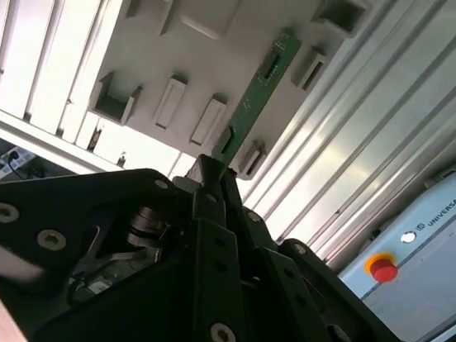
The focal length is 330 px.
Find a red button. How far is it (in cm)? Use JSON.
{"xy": [383, 270], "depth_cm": 40.0}
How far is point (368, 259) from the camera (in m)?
0.414
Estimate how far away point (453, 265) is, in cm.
42.6
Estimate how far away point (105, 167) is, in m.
0.409
